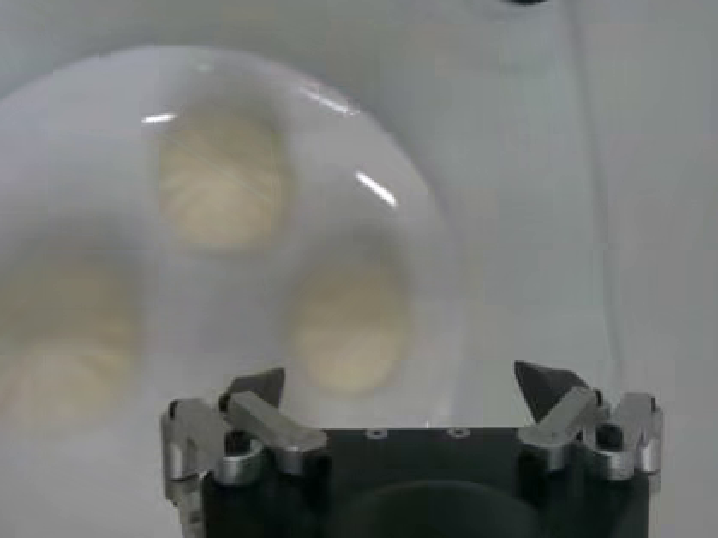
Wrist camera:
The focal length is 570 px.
Question: Can you estimate how wide the baozi at pixel (221, 179) actually is?
Answer: 0.076 metres.

